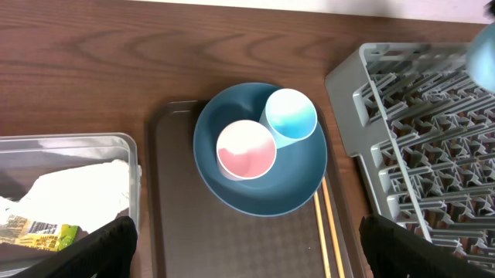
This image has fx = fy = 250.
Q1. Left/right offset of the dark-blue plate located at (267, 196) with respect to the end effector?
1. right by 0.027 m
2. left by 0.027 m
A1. 1. right by 0.027 m

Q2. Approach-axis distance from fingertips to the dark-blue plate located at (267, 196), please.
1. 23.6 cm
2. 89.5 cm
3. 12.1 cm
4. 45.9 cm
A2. 1. 23.6 cm

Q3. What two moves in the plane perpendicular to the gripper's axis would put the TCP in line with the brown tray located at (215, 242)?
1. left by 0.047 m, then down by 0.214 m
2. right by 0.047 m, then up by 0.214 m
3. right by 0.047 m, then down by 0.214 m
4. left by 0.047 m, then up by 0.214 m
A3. 1. left by 0.047 m, then down by 0.214 m

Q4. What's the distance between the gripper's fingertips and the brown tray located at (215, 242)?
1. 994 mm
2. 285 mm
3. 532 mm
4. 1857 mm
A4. 2. 285 mm

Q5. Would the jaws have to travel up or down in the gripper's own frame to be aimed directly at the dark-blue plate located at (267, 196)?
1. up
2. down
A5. 2. down

